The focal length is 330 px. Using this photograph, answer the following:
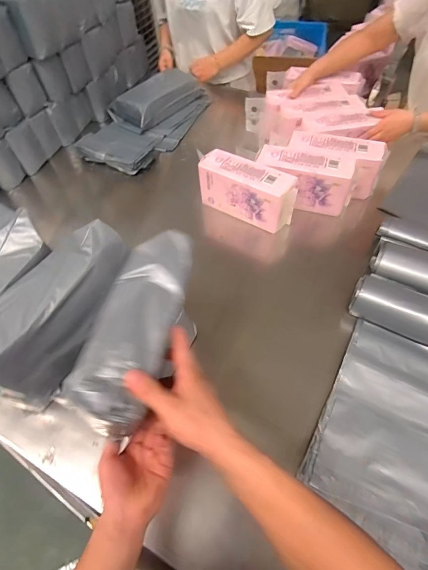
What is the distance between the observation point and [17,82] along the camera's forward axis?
0.967 m

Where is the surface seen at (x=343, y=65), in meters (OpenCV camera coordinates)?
(0.432, -0.732, 1.085)

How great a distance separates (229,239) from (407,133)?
0.582 metres

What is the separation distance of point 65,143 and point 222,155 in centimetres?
65.3

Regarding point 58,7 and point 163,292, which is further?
point 58,7

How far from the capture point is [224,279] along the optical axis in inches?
31.31

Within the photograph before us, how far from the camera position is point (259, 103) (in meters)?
1.072

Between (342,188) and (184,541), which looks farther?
(342,188)

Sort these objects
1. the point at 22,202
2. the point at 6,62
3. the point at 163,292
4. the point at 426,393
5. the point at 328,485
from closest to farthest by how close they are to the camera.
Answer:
the point at 163,292, the point at 328,485, the point at 426,393, the point at 6,62, the point at 22,202

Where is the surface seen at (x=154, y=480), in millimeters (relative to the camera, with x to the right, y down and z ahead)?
(-78, 258, 431)

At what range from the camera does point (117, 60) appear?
4.344ft

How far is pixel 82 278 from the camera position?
19.53 inches

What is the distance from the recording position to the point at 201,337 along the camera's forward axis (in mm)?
790

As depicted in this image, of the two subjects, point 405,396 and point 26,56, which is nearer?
point 405,396

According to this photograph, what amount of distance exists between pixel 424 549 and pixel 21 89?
1423mm

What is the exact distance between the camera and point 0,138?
95.0cm

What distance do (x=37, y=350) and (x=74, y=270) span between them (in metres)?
0.124

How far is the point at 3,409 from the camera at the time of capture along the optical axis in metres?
0.680

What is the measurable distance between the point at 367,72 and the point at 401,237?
88.8 centimetres

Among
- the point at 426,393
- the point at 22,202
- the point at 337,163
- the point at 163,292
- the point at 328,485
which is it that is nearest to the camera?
the point at 163,292

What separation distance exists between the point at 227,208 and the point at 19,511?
139.0 cm

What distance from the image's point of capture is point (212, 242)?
2.560 ft

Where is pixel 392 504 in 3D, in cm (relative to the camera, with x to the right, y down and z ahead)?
(28.3, 34.9, 51.8)
